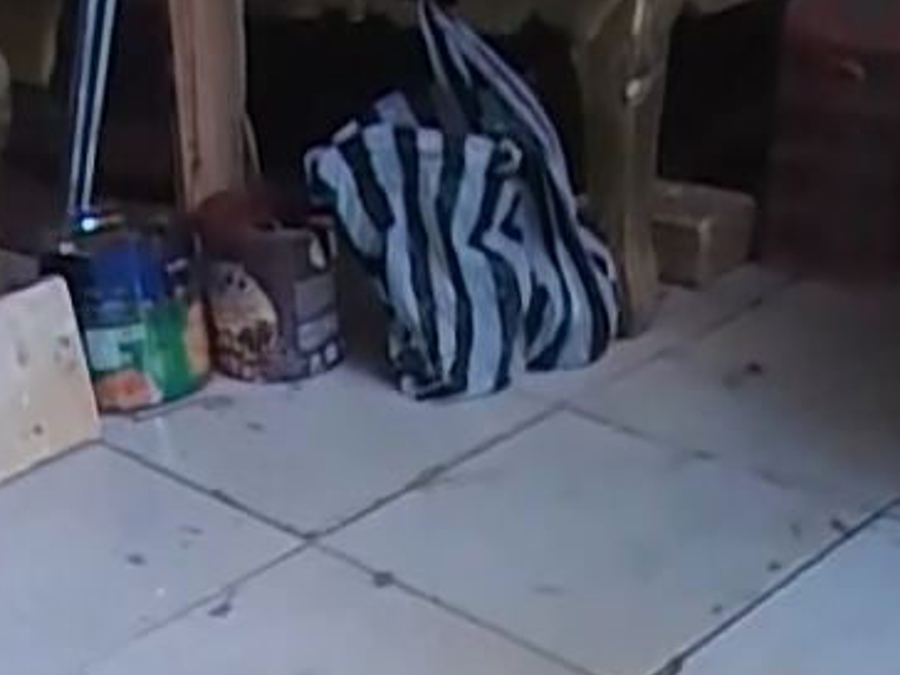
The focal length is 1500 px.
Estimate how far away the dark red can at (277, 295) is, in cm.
142.0
